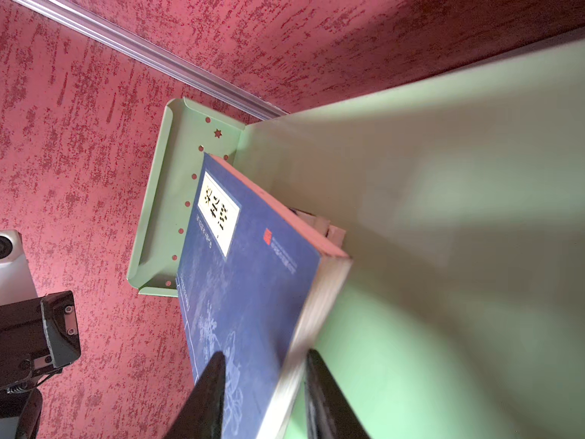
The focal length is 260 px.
depth of the top navy book located at (255, 276) ... 11.2 cm.
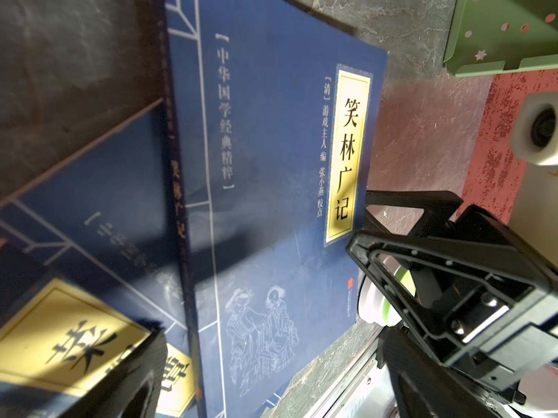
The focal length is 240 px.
depth of the top book located at (270, 182) ... 11.0 cm.
